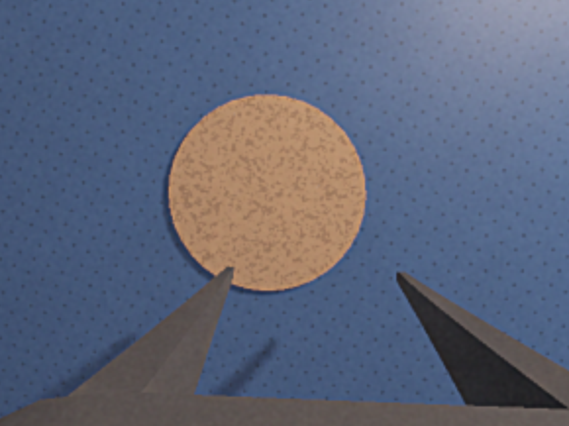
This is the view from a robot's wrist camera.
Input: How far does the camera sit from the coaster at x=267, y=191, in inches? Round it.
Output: 8in
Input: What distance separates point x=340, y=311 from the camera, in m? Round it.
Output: 0.21m
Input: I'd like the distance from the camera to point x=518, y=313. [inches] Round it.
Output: 8in
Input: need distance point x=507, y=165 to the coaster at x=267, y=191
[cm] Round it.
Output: 12cm
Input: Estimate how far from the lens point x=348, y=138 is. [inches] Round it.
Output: 8in
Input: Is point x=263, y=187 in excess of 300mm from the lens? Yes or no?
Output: no
